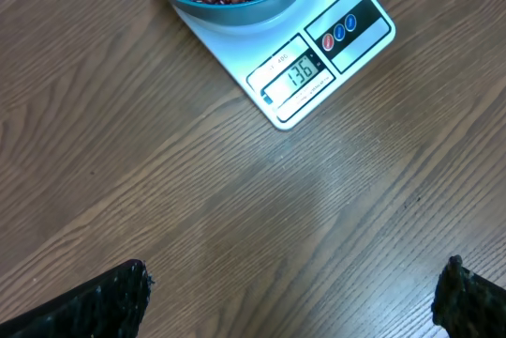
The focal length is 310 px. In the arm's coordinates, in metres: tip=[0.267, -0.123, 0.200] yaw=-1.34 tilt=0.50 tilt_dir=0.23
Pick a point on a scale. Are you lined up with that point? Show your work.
Scale: at (290, 56)
Spot straight below the gripper: (295, 214)
Offset right in the image ≈ -0.006 m
Offset up in the image ≈ 0.149 m
Image right, in the arm's axes = (cos(yaw), sin(yaw)) = (cos(-1.34), sin(-1.34)) = (0.229, -0.973)
Image up, in the arm's axes = (-sin(yaw), cos(yaw)) = (0.973, 0.229)
Move = offset right * image right + offset up * image up = -0.006 * (0.229, -0.973) + 0.149 * (0.973, 0.229) = (0.144, 0.040) m
Goal = tip + move = (0.267, -0.123) + (0.144, 0.040) = (0.411, -0.083) m
Distance to move = sqrt(0.144^2 + 0.040^2) = 0.149 m
Lined up (within 0.02 m)? 0.149 >= 0.02, so no
